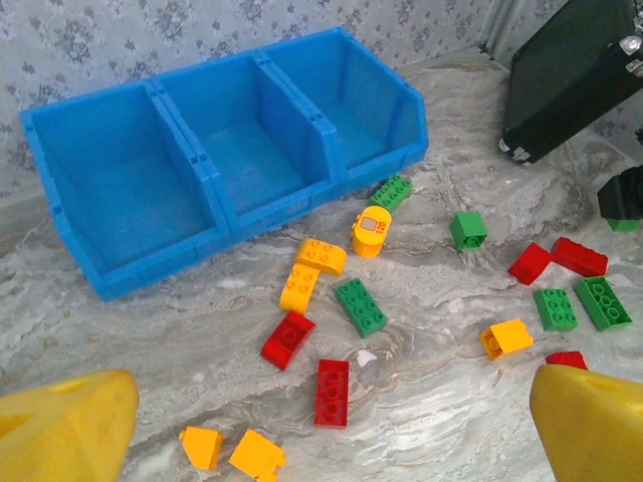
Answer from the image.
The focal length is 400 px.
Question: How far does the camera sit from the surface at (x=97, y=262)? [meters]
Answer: I'd estimate 0.421 meters.

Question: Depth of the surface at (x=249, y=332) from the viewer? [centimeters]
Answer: Roughly 44.4 centimeters.

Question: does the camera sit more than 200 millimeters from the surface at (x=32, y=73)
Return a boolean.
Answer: true

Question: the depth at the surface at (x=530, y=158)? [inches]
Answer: Roughly 23.6 inches from the viewpoint.

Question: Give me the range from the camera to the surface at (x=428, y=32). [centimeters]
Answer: 76.6 centimeters, roughly.

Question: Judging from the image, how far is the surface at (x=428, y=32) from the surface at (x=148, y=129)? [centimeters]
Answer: Around 55.9 centimeters, point to point.

